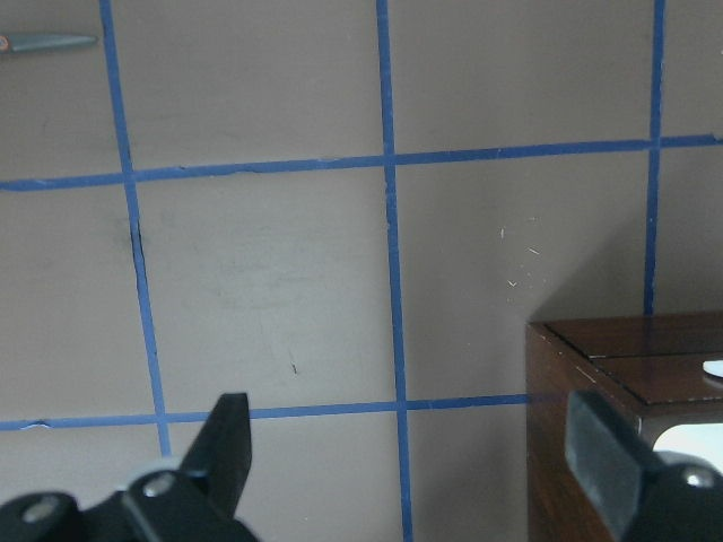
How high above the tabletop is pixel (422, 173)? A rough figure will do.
0.00 metres
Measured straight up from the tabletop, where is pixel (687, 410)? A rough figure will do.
0.21 metres
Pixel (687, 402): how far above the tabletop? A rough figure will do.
0.20 metres
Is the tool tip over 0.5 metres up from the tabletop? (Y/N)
N
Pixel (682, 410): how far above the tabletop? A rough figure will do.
0.21 metres
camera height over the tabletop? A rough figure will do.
0.49 metres
